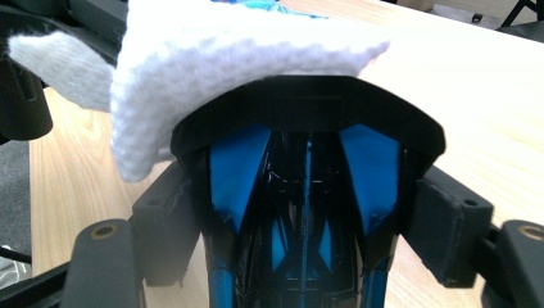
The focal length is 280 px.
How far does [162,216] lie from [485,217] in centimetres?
7.5

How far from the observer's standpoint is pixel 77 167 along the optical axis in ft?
0.993

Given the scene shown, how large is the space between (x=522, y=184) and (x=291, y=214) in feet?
0.800

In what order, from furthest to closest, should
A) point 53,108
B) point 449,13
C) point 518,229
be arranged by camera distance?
point 449,13 → point 53,108 → point 518,229

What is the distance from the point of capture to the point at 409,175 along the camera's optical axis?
2.95 inches

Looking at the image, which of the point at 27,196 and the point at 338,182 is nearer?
the point at 338,182

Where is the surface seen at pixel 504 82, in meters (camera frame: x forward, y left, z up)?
(0.312, -0.263, 0.080)

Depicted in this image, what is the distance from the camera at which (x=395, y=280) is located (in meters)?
0.186

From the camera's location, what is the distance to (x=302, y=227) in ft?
0.259

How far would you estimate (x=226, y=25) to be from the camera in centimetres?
6.9

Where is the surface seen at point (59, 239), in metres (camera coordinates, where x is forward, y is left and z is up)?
(0.241, 0.185, -0.075)

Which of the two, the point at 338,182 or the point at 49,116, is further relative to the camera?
the point at 49,116

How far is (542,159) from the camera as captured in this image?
23.6cm

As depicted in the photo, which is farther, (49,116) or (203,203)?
(49,116)

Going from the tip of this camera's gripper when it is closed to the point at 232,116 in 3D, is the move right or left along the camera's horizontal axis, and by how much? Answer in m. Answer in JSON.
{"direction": "left", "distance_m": 0.018}

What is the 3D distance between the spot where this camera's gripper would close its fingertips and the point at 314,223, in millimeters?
36

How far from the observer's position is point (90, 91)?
7.4 cm

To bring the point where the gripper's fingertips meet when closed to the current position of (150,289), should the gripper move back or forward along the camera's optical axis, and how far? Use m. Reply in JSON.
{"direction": "forward", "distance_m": 0.090}

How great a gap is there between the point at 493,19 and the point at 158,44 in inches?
82.78

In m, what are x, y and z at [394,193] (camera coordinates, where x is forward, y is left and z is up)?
(0.076, -0.033, -0.011)

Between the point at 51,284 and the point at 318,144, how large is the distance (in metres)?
0.067

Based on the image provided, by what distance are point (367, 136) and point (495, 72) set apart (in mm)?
361

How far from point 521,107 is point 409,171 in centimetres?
30.6

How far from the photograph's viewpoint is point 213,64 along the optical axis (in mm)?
70

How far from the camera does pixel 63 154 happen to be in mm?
320

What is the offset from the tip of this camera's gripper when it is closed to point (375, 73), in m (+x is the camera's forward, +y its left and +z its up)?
(0.242, -0.123, 0.108)

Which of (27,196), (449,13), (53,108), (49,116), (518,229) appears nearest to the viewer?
(518,229)
